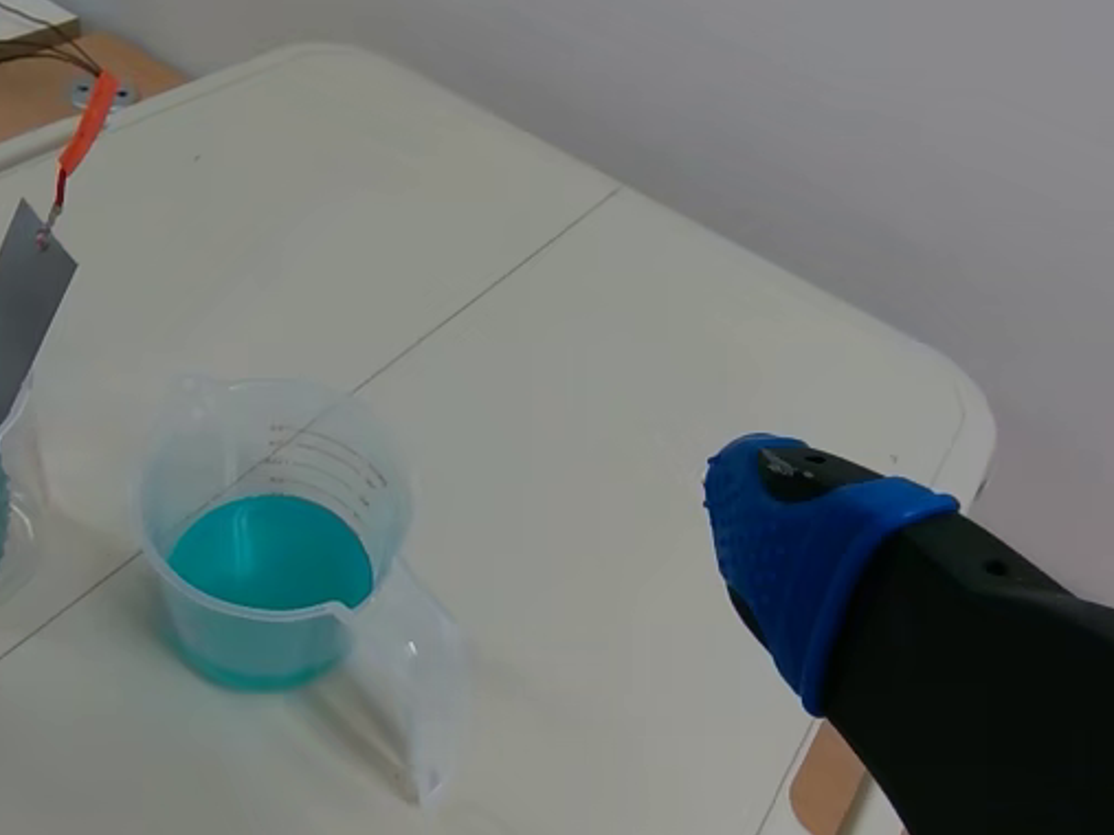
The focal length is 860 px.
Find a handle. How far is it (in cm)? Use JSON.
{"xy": [407, 662], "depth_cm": 30.6}
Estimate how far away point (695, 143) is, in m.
0.682
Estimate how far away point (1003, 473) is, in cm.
67.5
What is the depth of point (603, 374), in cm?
47.1
